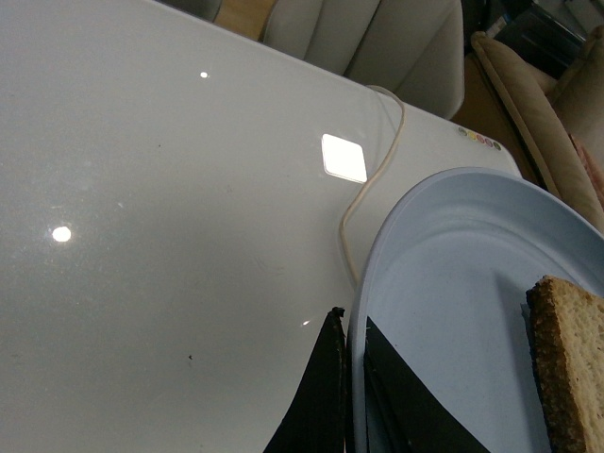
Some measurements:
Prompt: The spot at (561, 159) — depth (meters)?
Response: 1.152m.

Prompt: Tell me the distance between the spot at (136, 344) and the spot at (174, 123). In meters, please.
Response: Approximately 0.264m.

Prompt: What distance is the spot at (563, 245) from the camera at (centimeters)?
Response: Around 18.1cm.

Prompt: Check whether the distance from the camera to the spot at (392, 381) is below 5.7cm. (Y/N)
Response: N

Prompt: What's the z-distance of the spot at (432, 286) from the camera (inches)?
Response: About 5.5in.

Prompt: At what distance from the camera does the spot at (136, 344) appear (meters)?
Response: It's about 0.308m away.

